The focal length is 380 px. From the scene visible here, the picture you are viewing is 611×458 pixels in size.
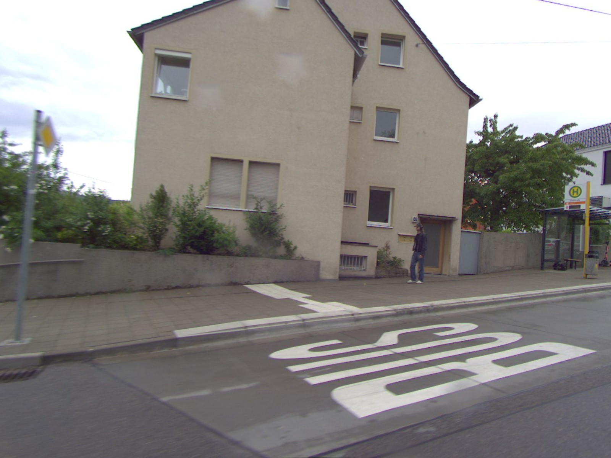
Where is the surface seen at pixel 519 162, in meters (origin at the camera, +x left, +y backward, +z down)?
(-10.55, -18.15, -3.17)

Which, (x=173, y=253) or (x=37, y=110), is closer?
(x=37, y=110)

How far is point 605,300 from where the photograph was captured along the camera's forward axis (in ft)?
28.7

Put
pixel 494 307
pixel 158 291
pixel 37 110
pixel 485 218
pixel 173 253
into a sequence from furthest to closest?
pixel 485 218
pixel 173 253
pixel 158 291
pixel 494 307
pixel 37 110

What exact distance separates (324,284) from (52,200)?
7.08 meters

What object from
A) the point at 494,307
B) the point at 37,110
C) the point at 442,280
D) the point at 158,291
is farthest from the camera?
the point at 442,280

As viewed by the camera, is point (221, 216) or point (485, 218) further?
point (485, 218)

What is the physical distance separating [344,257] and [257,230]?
141 inches

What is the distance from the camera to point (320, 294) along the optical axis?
8.64 m

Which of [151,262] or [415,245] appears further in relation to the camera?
[415,245]

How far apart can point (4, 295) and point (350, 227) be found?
33.5ft

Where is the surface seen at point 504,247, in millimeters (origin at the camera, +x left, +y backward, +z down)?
(-8675, -16019, 785)

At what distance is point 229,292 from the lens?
8.91m

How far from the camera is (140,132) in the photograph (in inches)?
454

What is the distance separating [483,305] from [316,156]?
6425 millimetres

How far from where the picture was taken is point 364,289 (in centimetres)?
952

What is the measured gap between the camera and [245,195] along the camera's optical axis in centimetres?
1189

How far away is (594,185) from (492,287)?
23.3 m

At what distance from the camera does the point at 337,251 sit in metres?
11.8

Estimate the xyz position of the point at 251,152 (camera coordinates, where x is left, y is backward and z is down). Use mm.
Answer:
(1675, -11731, -2261)

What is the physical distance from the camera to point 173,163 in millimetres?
11554

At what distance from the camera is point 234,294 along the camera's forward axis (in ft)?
28.4

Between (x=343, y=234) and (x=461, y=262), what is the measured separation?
16.7 ft
